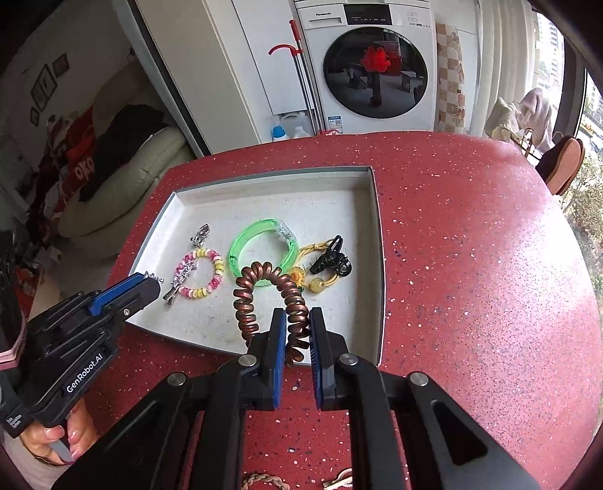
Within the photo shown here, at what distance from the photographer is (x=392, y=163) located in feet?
0.931

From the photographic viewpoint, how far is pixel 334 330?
0.185 m

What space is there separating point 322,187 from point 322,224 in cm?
5.5

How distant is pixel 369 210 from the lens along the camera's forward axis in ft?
0.800

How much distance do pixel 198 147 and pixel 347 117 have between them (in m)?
0.745

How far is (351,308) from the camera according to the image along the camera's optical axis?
19.1cm

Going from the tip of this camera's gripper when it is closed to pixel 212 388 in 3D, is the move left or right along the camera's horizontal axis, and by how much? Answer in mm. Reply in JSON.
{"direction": "left", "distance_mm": 26}

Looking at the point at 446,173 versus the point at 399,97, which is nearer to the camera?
the point at 446,173

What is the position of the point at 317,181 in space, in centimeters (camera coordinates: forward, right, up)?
(26.7, 2.7, 9.1)

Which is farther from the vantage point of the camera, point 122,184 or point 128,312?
point 122,184

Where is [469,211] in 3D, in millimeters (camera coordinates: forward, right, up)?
(215, 207, 54)

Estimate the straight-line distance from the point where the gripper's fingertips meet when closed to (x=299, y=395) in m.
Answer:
0.084

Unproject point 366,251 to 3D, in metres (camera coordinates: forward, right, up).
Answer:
(0.218, 0.069, 0.005)

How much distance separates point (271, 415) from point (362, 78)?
1.186m

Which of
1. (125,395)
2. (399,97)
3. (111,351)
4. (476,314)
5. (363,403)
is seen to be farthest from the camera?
(399,97)

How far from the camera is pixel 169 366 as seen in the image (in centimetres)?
20.1

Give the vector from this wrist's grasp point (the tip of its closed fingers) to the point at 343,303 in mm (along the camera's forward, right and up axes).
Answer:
(66, 41, -4)

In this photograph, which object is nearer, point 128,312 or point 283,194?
point 128,312

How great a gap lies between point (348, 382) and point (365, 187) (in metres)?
0.237

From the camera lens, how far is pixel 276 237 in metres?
0.252

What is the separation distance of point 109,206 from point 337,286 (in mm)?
1079

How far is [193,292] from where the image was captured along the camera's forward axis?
0.231 m

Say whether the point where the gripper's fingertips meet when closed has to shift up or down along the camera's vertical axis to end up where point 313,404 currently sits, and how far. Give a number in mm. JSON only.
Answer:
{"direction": "down", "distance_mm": 81}

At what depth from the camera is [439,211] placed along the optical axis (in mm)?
225

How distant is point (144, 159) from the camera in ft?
2.363

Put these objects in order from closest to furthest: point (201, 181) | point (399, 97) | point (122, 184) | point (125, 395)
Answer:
point (125, 395)
point (201, 181)
point (122, 184)
point (399, 97)

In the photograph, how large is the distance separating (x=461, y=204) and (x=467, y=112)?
1.173 metres
